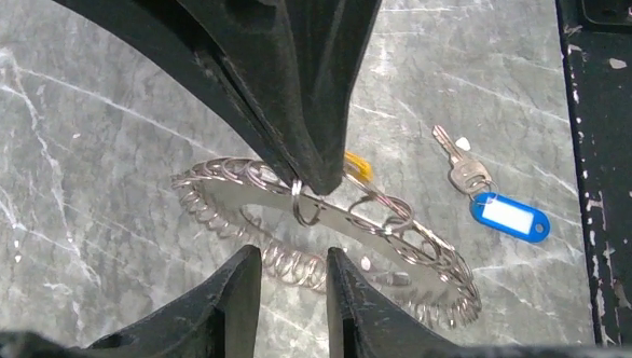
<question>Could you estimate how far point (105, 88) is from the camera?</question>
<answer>35.1 centimetres.</answer>
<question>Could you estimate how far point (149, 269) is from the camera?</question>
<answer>29.3 centimetres.</answer>
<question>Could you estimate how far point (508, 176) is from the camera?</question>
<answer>30.6 centimetres.</answer>
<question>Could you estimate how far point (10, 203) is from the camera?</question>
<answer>31.7 centimetres.</answer>
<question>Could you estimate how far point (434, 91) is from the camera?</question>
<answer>33.5 centimetres.</answer>
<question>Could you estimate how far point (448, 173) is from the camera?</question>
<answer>30.9 centimetres.</answer>
